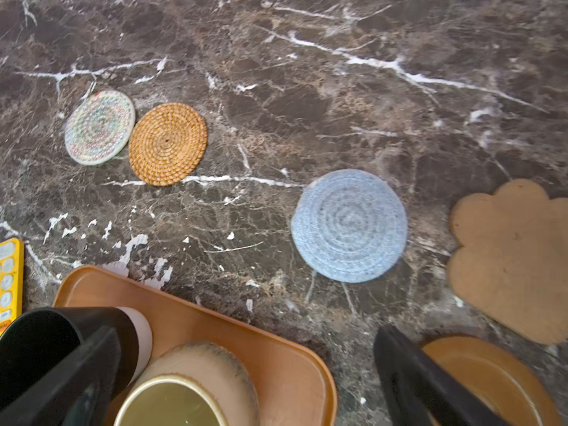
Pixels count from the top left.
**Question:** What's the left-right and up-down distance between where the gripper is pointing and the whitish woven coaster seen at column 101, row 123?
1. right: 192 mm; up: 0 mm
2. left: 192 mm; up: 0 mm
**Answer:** 2

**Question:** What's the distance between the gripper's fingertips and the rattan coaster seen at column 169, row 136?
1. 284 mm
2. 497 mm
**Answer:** 1

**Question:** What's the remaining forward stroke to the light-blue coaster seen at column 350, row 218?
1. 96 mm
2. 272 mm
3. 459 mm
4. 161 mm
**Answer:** 4

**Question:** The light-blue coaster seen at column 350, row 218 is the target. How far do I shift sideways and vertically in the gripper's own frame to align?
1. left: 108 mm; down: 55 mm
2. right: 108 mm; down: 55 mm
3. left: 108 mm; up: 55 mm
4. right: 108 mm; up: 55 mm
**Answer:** 2

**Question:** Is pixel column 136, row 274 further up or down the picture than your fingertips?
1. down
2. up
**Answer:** 2

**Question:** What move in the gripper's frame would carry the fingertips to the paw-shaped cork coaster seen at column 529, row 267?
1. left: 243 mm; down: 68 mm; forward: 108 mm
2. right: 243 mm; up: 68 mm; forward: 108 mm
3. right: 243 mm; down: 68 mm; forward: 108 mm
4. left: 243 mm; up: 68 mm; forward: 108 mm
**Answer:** 3

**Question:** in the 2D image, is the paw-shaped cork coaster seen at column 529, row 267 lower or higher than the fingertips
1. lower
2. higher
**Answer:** 2

